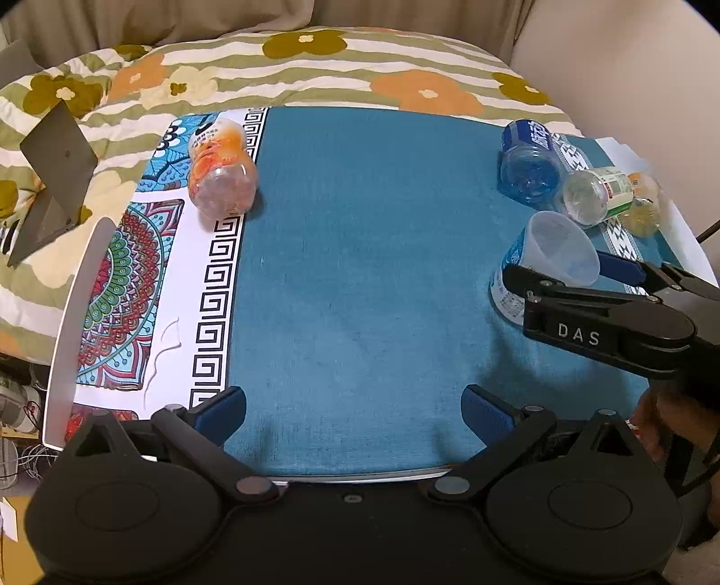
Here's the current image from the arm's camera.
(1) What's the 3D distance the cup located at x=547, y=263 to the orange bottle located at x=221, y=180 in meters? Round it.
Solution: 0.24
(2) What's the 3D distance the spot at pixel x=574, y=102 to the spot at pixel x=583, y=217 in meters? Round it.
Solution: 0.97
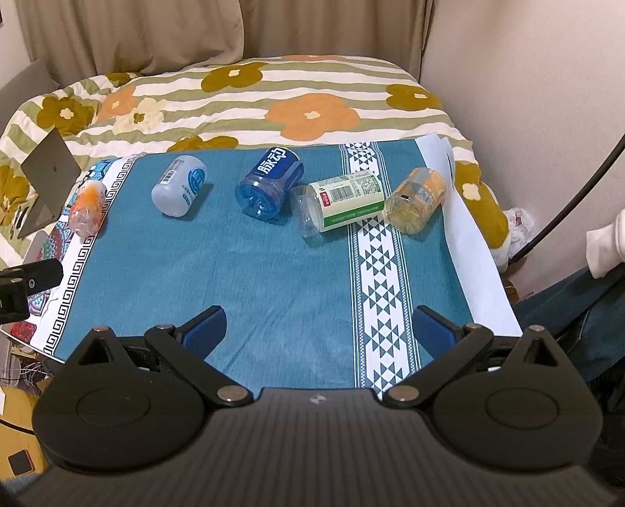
(3) What's the 3D distance the yellow-orange cup located at x=416, y=199 to the orange cup located at x=88, y=207 in meters? Round it.
Solution: 0.46
(4) What's the 3D distance the teal cloth located at x=242, y=269 to the green label located at x=341, y=202 in meters? Round it.
Solution: 0.14
